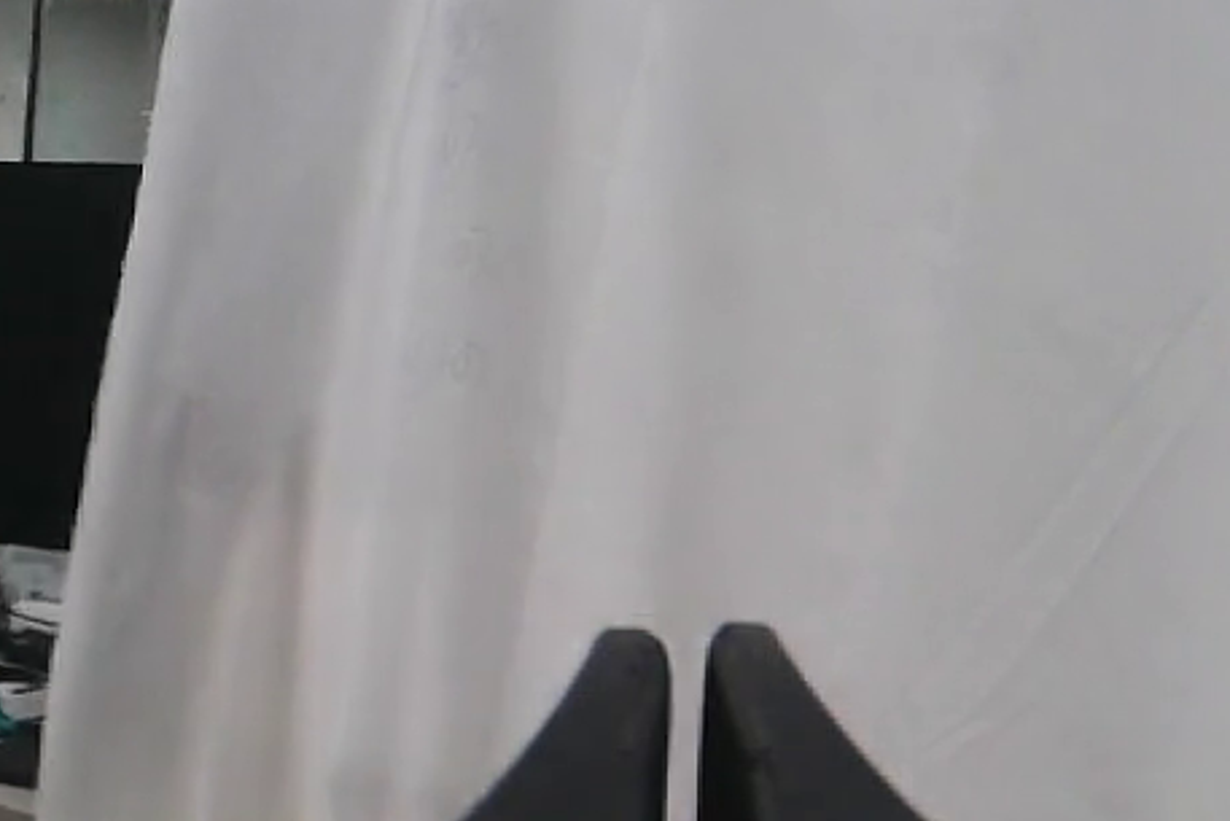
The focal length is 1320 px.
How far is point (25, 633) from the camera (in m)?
1.402
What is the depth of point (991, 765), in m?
0.750
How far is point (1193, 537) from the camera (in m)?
0.707
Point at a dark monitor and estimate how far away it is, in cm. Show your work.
Position in the image: (33, 348)
Opposite edges: (26, 544), (46, 162)
Size in the image = √((46 - 26)² + (544 - 162)²) = 383 px
Physical size ≈ 36.7 cm
Depth = focal length × physical size / size in the image = 1320 × 36.7 / 383 = 126.5 cm
